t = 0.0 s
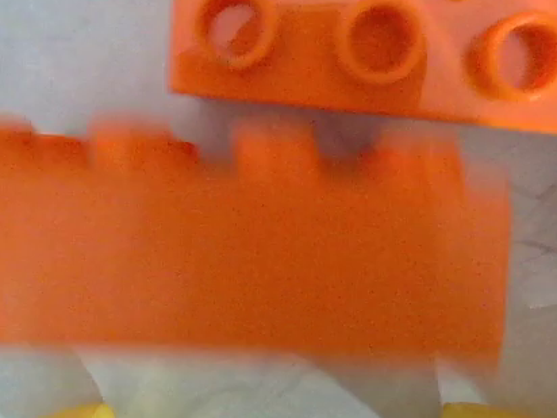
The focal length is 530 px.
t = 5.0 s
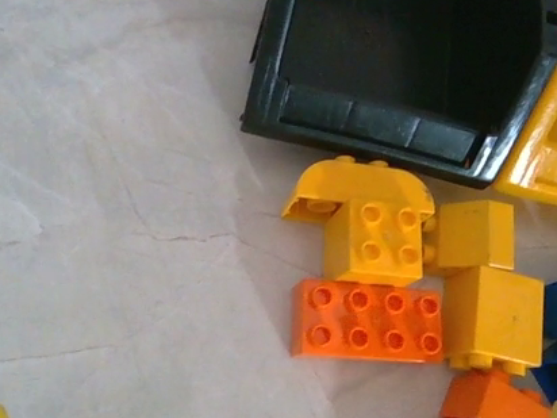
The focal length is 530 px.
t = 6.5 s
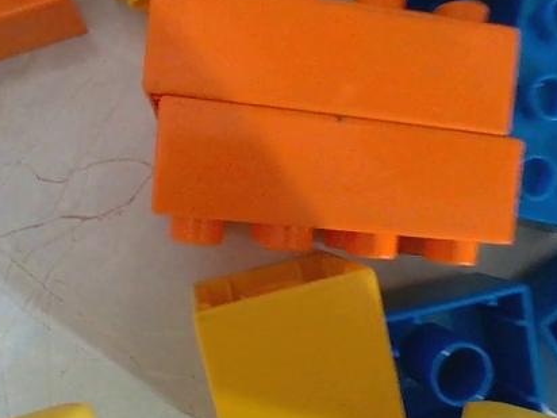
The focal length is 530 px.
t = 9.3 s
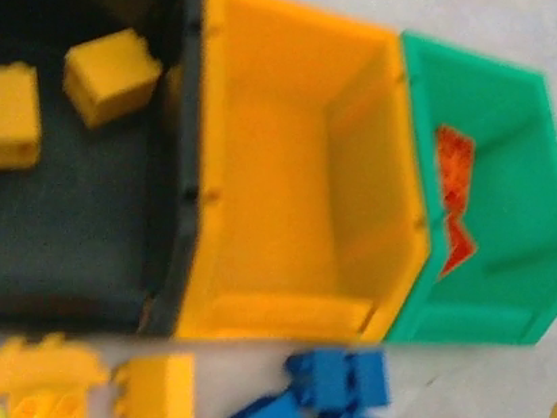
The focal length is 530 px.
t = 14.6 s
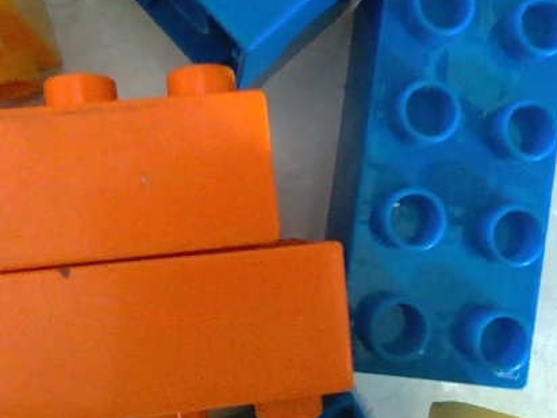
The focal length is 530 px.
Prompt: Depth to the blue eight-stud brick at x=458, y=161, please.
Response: about 8.1 cm

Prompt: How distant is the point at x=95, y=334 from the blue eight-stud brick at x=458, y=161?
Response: about 5.7 cm

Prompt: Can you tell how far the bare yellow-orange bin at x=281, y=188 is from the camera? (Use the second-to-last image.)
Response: about 34.2 cm

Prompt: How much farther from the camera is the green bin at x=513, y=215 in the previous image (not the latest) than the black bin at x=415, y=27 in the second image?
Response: 6.2 cm

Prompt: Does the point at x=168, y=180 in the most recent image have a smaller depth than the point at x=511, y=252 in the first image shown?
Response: yes

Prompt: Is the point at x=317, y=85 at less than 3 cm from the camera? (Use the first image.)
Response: no

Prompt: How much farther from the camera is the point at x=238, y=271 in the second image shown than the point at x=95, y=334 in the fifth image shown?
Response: 17.7 cm

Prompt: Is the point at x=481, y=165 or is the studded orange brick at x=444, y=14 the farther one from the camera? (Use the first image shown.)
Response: the point at x=481, y=165

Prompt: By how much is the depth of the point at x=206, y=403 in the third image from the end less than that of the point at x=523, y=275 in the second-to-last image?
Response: 23.5 cm

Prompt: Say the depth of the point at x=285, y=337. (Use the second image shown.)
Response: about 23.4 cm

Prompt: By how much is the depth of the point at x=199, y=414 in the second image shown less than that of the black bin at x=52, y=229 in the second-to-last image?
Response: 6.2 cm

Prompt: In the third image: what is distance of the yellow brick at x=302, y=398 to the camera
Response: about 8.8 cm

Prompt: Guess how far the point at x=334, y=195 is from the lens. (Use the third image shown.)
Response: about 9.0 cm

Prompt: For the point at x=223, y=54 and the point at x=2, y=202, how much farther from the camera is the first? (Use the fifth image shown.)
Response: about 2.0 cm

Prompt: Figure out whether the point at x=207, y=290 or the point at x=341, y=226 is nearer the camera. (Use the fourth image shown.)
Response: the point at x=207, y=290

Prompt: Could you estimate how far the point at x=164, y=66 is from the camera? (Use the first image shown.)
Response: about 8.0 cm

